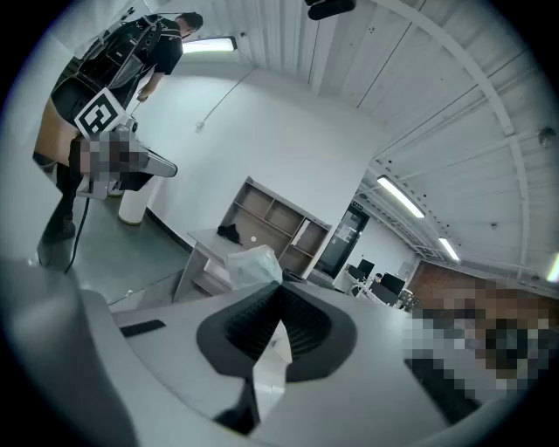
the spot at pixel [207, 110] distance from the desk at [208, 244]: 1.68 m
range offset the spot at pixel [377, 187] behind the desk at [208, 244]: 1.60 m
measured distance the spot at pixel [325, 201] to the spot at pixel [253, 99]: 1.49 m
depth at the spot at pixel [249, 182]: 1.15 m
camera depth of the spot at pixel [253, 99]: 1.27 m
depth at the spot at pixel [207, 110]: 1.28 m
